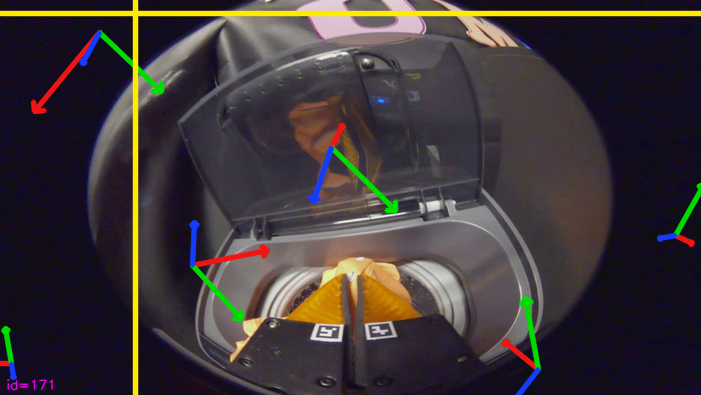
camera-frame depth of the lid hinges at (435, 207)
7.1in

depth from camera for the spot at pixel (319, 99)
5.1in

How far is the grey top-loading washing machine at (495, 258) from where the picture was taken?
4.8in

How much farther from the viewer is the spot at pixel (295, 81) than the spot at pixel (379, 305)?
0.9in

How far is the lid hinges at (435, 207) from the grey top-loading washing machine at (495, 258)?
3.6in

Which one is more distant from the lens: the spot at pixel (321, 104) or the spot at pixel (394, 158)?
the spot at pixel (394, 158)

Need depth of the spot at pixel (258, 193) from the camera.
7.9in

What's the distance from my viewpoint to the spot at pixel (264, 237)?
8.5in

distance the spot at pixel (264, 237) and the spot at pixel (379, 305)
7.3in

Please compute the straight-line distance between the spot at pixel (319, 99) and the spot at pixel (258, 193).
5.7in

